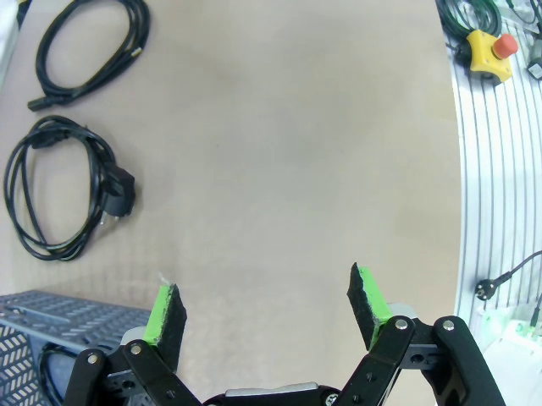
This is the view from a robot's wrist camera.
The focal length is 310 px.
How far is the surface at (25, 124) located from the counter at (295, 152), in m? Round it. ~0.34 m
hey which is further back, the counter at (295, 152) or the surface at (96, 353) the counter at (295, 152)
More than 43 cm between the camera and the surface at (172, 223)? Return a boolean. false
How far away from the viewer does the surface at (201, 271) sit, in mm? ~285 mm
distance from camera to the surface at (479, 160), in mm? ~424 mm
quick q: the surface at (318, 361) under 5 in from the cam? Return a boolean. false
